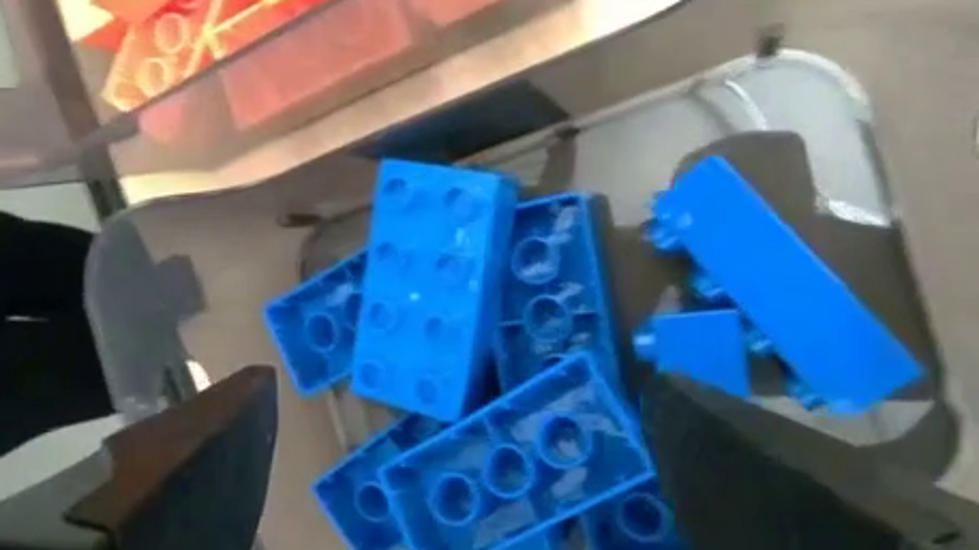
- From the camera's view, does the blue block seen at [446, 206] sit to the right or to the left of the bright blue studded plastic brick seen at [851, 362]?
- left
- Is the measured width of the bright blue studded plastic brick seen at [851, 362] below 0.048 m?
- yes
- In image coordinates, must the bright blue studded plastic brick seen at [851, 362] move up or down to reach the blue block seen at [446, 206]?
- up
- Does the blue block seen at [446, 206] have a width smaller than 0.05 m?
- yes
